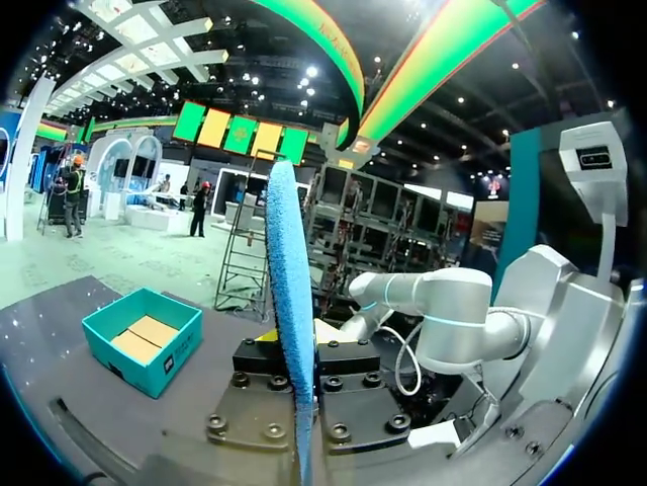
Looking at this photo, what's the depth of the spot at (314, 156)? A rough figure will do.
671 cm
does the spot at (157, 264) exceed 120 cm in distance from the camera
yes
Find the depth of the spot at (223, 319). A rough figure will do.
90 cm
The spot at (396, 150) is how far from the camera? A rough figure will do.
656 cm
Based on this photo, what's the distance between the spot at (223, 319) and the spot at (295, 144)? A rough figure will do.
656 cm
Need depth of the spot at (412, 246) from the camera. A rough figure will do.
246 cm
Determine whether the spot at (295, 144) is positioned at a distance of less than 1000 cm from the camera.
yes
